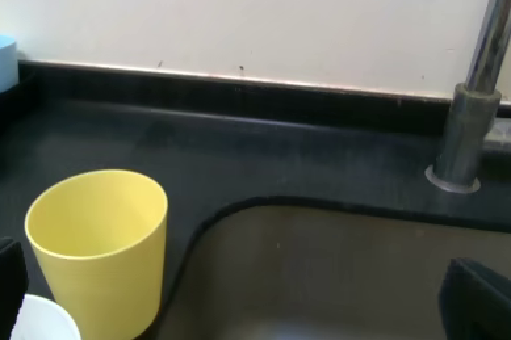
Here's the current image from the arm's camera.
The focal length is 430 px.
If the tap and the yellow cup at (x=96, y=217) are sorted by x with reverse=True, which ends up last, the yellow cup or the tap?
The yellow cup.

Seen from the camera, in which direction would pushing the tap sideways never bring it nearer to the yellow cup: left or right?
Right.

